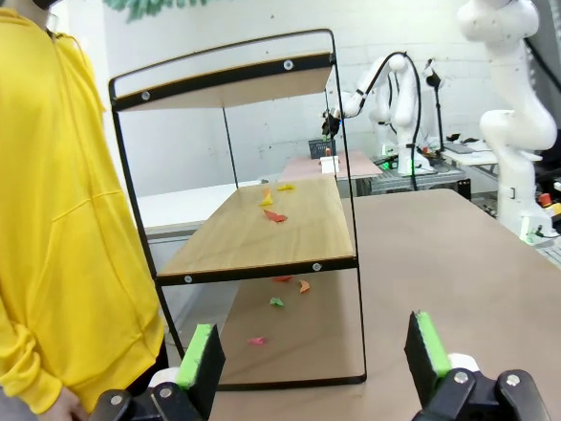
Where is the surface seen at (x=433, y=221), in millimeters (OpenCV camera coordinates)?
(373, 23, 787)

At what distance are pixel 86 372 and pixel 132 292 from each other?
6.08 inches

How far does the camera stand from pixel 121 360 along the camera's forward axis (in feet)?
1.504

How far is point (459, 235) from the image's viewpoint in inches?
26.82

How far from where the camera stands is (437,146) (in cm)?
243.0

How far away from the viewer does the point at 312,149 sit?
2621 mm

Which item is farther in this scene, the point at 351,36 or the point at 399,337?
the point at 351,36

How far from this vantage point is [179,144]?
2648 mm

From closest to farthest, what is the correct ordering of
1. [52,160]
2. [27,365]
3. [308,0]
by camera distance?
1. [27,365]
2. [52,160]
3. [308,0]

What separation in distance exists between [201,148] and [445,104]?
2571mm

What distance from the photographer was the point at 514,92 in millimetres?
730

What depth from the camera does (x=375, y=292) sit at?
0.533m

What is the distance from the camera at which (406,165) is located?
200.8cm

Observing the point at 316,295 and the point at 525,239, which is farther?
the point at 525,239

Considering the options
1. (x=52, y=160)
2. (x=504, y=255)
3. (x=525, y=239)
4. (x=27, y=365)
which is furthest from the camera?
(x=525, y=239)

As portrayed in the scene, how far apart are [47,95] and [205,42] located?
11.006ft

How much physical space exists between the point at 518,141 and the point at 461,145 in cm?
179.4

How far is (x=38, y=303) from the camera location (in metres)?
0.345

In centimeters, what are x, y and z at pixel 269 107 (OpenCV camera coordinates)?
(-12.3, -106.6, 347.2)

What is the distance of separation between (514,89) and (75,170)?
98.3 centimetres

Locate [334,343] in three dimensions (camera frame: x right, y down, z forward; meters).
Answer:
(0.071, 0.175, 0.431)

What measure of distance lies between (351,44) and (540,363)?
138.62 inches
